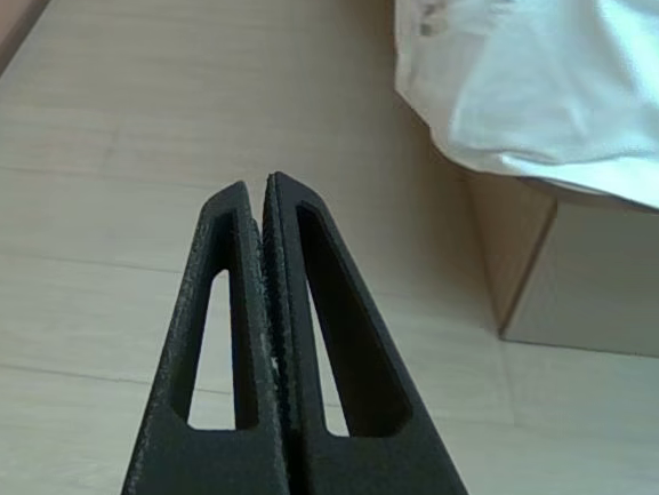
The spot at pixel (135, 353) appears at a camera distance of 0.919 m.
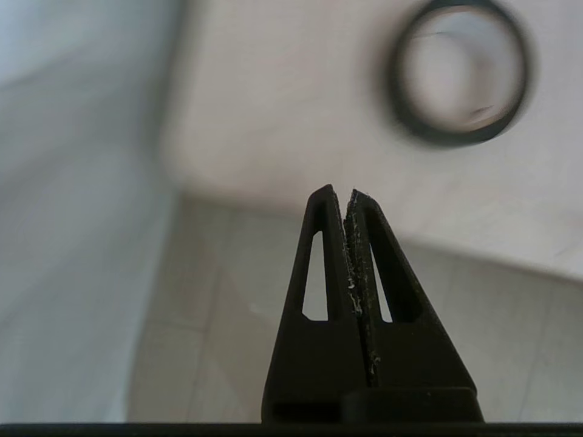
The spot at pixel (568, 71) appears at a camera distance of 0.165 m.
